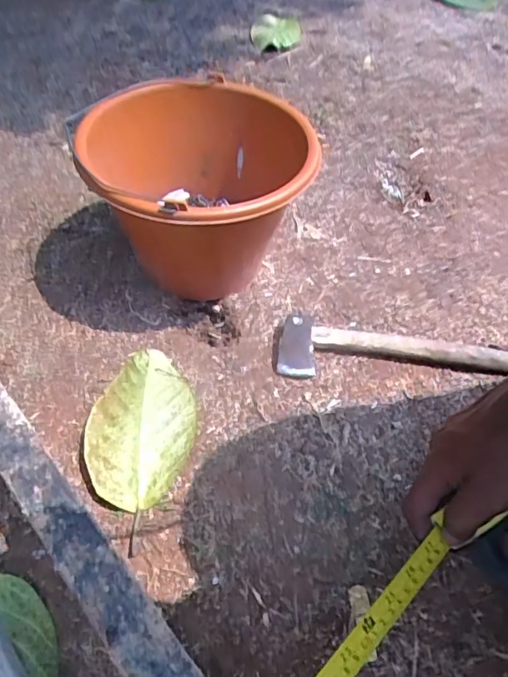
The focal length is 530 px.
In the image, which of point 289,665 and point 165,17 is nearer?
point 289,665

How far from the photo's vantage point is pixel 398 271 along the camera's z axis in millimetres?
678

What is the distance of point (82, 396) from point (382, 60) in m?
0.947

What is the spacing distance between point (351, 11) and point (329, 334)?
3.482ft

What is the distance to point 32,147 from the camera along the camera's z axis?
0.828 meters

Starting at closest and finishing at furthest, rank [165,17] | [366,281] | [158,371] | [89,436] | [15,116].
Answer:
[89,436]
[158,371]
[366,281]
[15,116]
[165,17]

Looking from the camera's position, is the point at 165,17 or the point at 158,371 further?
the point at 165,17

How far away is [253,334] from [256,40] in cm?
84.3

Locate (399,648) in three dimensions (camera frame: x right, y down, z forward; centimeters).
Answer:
(11.2, 23.7, 40.5)

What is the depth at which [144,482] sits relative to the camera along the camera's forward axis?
482 mm

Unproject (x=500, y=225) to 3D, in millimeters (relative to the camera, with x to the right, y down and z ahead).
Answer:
(350, -161, 751)

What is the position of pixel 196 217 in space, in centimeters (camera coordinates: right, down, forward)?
(-5.2, -11.0, 47.7)

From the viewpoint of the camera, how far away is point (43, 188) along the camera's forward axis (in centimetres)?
76.5

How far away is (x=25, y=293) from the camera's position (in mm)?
628

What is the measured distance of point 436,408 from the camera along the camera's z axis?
550 millimetres

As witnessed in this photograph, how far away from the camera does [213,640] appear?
40.6cm

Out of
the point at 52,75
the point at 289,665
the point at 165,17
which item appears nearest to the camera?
the point at 289,665

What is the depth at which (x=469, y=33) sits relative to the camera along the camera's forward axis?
1.197 metres

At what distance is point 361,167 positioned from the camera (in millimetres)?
842

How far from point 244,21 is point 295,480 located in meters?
1.115

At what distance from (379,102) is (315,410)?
2.231ft

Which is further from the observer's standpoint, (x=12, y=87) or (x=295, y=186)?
(x=12, y=87)

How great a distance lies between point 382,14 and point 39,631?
141.1 cm
